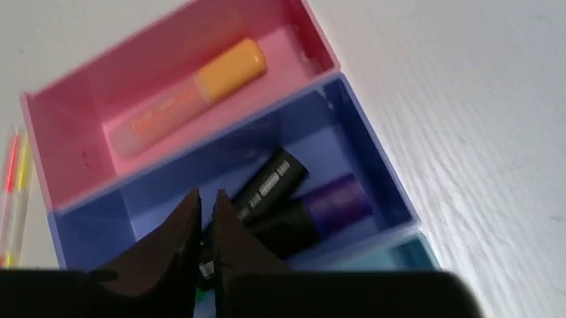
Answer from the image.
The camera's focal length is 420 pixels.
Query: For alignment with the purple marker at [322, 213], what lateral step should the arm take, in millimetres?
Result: Right 57mm.
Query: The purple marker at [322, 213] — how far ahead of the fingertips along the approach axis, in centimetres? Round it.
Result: 3cm.
